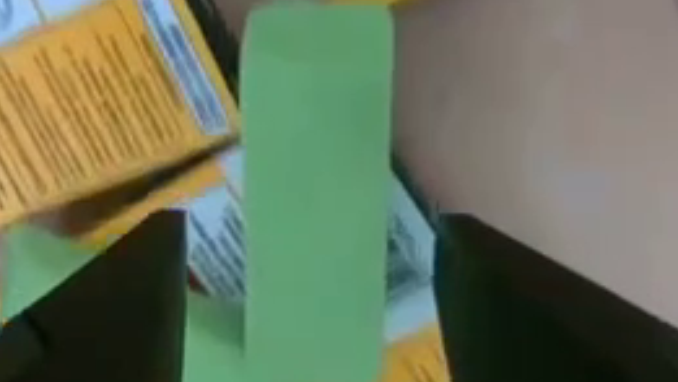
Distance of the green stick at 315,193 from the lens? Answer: 12.1cm
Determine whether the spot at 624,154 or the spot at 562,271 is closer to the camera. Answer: the spot at 562,271
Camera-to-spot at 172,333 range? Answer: 9.2cm
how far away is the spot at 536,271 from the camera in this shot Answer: 9.0cm
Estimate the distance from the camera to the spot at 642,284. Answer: 14.5cm
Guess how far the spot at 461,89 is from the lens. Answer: 13.6cm
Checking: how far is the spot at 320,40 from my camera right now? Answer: 11.6cm
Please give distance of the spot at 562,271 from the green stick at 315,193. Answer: 4.0cm
